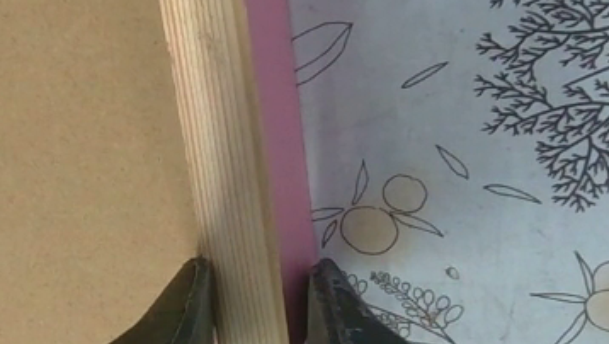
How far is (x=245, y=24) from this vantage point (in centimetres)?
13.0

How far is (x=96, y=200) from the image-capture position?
0.162 m

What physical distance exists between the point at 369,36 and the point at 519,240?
47 millimetres

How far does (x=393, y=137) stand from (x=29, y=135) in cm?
8.1

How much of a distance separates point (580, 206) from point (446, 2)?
0.043 m

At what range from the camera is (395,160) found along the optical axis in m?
0.141

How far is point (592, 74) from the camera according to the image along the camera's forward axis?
125mm

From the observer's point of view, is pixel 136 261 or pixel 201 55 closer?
pixel 201 55

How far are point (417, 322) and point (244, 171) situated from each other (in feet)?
0.158

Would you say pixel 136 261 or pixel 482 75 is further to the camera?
pixel 136 261

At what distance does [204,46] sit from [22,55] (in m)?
0.048

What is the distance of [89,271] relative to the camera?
16.9 cm

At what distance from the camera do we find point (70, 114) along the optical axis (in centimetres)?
15.6

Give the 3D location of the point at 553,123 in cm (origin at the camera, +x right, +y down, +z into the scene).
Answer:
(4.3, -0.8, 12.9)

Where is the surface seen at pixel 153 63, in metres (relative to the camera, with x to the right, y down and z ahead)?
(-0.030, -0.022, 0.147)

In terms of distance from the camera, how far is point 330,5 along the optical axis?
13.5cm

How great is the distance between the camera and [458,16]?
128 mm

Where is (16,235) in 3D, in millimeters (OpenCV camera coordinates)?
(-69, 15, 172)

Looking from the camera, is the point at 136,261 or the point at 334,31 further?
the point at 136,261

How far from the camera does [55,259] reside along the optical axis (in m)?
0.171
